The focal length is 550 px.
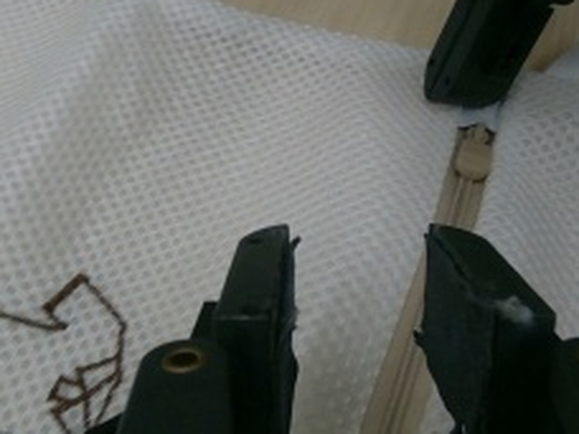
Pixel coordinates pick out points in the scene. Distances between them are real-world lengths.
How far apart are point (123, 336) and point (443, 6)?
17.5 centimetres

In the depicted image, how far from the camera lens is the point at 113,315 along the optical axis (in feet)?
0.510

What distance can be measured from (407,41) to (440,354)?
0.507 feet

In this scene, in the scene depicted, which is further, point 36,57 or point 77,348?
point 36,57

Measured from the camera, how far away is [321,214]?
0.170 metres

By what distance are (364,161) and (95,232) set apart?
8.6 cm

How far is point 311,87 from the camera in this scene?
19.6 cm

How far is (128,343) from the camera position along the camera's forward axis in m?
0.151

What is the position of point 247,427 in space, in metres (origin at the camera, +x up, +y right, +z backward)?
(-0.029, -0.006, -0.076)

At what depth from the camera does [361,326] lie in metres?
0.152

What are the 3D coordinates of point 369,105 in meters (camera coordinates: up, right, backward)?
(0.038, 0.028, -0.190)

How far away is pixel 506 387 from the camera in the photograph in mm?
72

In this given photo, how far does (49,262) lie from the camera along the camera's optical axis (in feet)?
0.536

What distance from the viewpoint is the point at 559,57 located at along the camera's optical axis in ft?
0.623

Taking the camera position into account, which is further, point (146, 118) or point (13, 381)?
point (146, 118)

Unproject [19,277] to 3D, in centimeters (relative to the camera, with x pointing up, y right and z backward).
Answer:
(-1.8, -7.7, -16.1)

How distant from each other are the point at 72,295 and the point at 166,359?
9.9cm

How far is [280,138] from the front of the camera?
7.34 inches

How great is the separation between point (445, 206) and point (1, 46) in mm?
172

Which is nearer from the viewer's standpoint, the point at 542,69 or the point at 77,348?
the point at 77,348

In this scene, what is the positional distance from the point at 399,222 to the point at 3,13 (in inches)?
6.85
